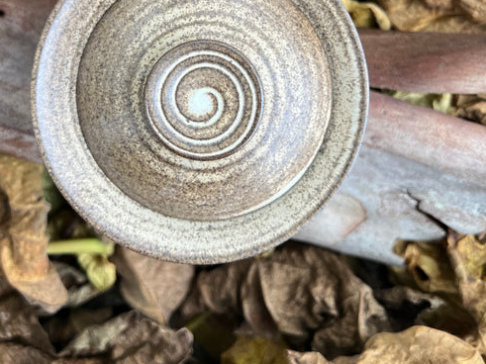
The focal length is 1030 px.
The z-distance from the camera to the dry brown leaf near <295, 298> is 33.9 cm.
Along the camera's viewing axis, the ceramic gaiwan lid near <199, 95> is 27.1 cm out.
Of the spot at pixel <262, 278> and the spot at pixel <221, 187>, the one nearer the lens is the spot at pixel <221, 187>.
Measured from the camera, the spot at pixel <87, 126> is 28.2 cm away.
